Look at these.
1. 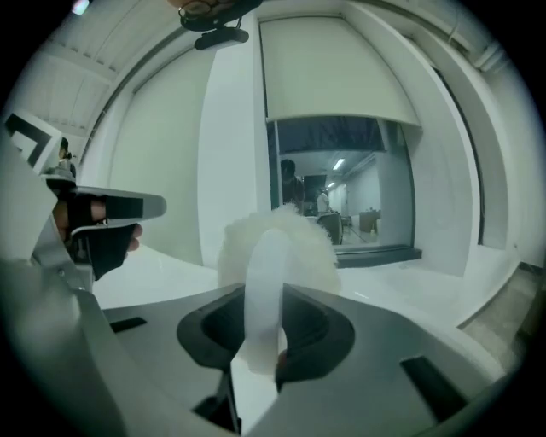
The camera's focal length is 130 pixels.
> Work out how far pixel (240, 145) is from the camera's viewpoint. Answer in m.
0.350 metres
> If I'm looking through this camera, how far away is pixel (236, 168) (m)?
0.356 metres
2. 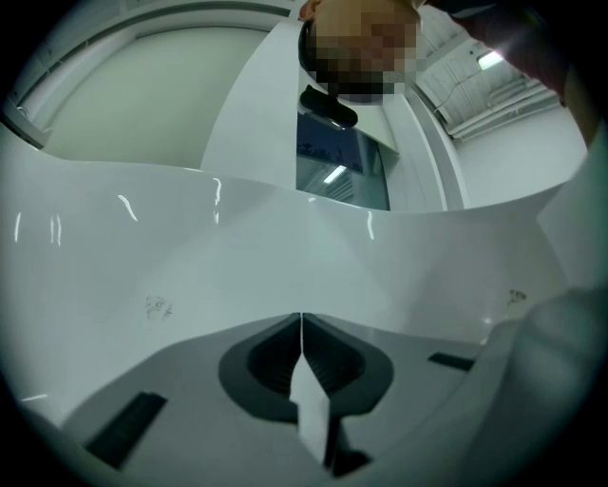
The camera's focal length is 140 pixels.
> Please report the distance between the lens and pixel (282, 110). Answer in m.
0.310 metres
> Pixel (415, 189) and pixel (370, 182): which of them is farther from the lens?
pixel (370, 182)
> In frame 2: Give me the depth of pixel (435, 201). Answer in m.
0.652 metres
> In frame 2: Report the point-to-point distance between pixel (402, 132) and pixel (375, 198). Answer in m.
0.566 metres
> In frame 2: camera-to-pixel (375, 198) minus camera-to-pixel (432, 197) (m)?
0.307 metres
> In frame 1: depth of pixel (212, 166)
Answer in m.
0.372 metres
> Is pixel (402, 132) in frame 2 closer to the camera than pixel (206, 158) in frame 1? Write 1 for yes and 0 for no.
0
